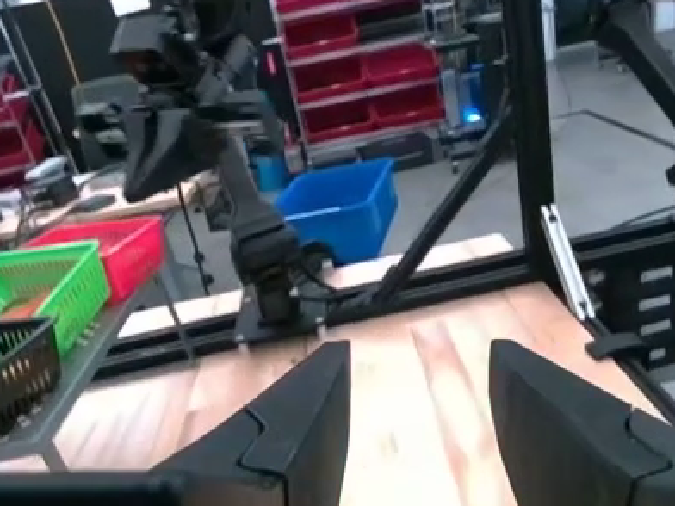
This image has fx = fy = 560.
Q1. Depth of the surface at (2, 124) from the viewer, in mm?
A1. ~4285mm.

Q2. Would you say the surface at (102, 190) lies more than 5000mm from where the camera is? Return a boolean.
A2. False

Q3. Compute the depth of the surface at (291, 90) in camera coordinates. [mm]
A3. ~4373mm.

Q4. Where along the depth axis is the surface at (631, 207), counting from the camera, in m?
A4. ~2.820m.

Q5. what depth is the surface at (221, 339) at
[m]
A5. ~0.757m.

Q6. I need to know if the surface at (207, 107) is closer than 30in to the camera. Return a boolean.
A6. True

